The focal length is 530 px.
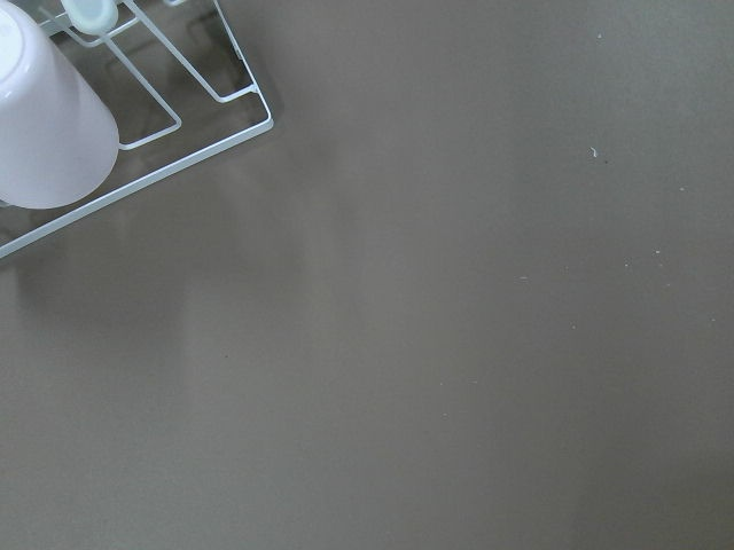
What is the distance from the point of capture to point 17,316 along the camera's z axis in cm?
36.3

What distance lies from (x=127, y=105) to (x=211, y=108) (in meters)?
0.058

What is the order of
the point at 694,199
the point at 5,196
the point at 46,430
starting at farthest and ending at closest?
the point at 694,199 > the point at 46,430 > the point at 5,196

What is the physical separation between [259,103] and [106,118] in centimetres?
11.7

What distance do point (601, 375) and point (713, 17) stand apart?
27.9cm

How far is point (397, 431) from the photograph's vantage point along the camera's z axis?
1.202 feet

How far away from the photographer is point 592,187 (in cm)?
38.2

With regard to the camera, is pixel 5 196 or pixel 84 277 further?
pixel 84 277

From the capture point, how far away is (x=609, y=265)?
1.244 ft

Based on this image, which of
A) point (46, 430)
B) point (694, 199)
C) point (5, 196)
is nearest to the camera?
point (5, 196)

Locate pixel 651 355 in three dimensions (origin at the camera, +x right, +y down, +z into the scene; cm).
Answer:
(20.1, 5.5, 37.6)

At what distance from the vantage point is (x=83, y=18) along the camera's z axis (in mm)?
218

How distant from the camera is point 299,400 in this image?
1.199ft

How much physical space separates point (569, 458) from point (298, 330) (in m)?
0.207

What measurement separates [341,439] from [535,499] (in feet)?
0.458

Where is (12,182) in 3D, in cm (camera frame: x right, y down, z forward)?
(-17.1, -4.6, 25.5)

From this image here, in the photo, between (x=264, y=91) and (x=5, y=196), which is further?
(x=264, y=91)

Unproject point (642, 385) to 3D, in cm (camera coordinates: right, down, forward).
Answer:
(19.3, 7.6, 37.5)

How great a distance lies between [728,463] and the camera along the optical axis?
1.223 feet

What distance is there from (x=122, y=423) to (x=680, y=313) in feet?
1.299

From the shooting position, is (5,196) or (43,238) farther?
(43,238)

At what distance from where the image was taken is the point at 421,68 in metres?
0.384

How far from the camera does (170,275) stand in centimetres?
36.8
